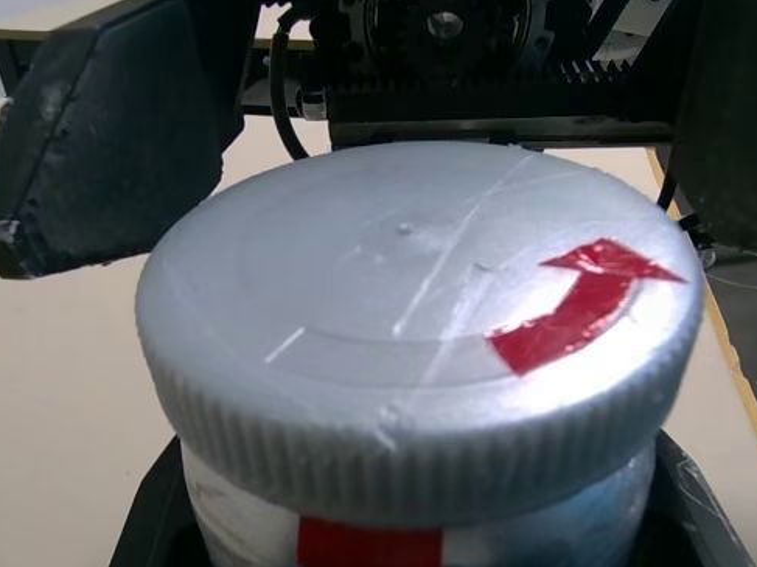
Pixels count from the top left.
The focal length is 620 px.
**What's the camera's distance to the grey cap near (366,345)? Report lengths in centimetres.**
6 centimetres.

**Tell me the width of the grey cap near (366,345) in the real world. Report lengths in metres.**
0.06 metres.

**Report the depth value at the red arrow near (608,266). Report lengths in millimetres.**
67 millimetres.

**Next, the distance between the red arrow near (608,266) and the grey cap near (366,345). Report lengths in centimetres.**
3 centimetres.

